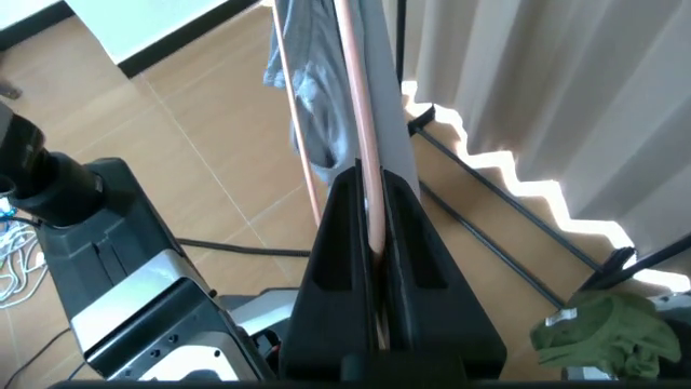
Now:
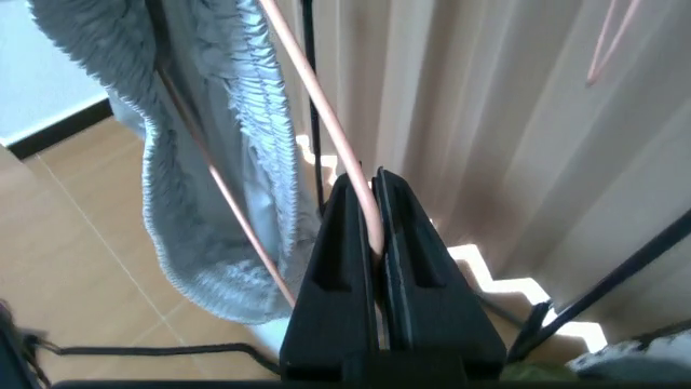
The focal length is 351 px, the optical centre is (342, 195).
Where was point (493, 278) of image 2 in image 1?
[573, 218]
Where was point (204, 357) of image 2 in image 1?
[284, 259]
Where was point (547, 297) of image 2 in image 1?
[631, 243]
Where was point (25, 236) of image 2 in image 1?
[137, 144]
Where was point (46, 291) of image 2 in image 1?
[156, 192]
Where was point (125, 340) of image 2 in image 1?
[219, 238]
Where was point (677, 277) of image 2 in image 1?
out of view
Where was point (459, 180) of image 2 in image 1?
[552, 110]
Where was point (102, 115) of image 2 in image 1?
[192, 35]
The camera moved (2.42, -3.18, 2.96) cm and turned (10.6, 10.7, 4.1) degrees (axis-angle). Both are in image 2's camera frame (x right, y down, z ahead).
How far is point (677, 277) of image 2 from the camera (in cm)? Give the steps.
Same point in image 1: out of view, so can't triangulate
Estimated depth ≈ 61.6 cm
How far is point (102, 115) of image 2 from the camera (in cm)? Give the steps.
Same point in image 1: (192, 35)
Lens distortion: small
With the camera's turn undone = (192, 35) rotated by (-10.6, -10.7, -4.1) degrees = (110, 110)
Parallax in x = 110 - 102 = 8 px, too small to triangulate
Estimated depth ≈ 158.0 cm
